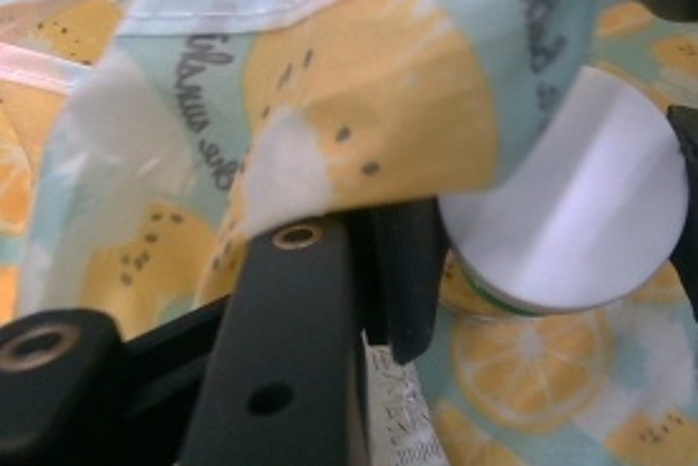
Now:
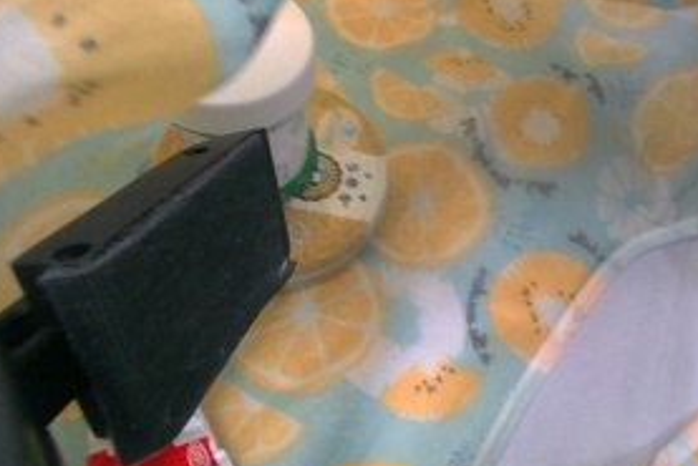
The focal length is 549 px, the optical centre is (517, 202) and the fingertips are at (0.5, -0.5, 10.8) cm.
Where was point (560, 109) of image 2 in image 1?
out of view
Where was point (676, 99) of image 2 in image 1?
out of view
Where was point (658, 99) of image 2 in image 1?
out of view
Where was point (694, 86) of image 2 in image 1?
out of view
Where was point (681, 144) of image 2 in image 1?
out of view
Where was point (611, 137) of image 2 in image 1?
out of view
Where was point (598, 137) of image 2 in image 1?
out of view
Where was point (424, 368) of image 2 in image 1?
[650, 416]
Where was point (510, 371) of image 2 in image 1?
out of view
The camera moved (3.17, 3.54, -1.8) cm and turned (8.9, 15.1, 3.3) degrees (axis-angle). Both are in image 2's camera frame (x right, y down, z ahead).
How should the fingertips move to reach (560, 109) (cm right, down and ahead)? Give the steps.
In image 1: out of view, so can't triangulate
Estimated depth ~ 23.4 cm
Right of the camera = (x - centre x) * depth / focal length = (560 - 517) * 23.4 / 549 = 1.8 cm
Down from the camera = (y - centre y) * depth / focal length = (109 - 202) * 23.4 / 549 = -4.0 cm
Offset = (right, down, depth) - fingertips = (1.8, -4.0, 23.4) - (0.5, -0.5, 10.8) = (1.3, -3.5, 12.6) cm
Between the fingers? no
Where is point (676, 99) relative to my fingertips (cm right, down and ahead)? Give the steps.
In image 1: out of view, so can't triangulate
Estimated depth ~ 23.0 cm
Right of the camera = (x - centre x) * depth / focal length = (676 - 517) * 23.0 / 549 = 6.7 cm
Down from the camera = (y - centre y) * depth / focal length = (99 - 202) * 23.0 / 549 = -4.3 cm
Offset = (right, down, depth) - fingertips = (6.7, -4.3, 23.0) - (0.5, -0.5, 10.8) = (6.2, -3.8, 12.2) cm
Between the fingers? no
